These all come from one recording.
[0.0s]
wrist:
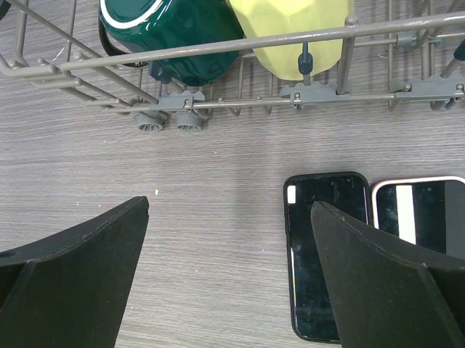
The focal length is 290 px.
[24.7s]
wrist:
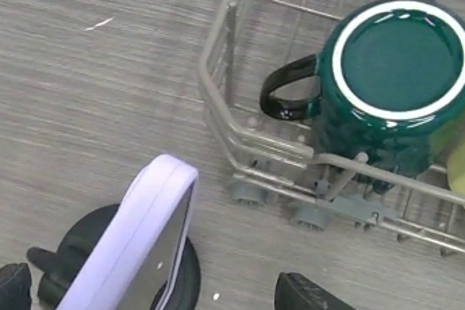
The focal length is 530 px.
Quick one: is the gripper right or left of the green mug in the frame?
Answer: left
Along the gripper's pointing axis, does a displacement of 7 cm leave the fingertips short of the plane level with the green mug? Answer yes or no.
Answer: yes
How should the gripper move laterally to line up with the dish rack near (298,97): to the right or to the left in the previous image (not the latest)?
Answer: right
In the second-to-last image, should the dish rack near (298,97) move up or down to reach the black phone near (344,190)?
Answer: down
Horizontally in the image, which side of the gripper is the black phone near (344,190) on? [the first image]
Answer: right
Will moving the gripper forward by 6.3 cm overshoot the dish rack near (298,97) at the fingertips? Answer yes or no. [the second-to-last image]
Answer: no
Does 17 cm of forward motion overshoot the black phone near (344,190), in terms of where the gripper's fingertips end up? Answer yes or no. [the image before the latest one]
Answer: yes
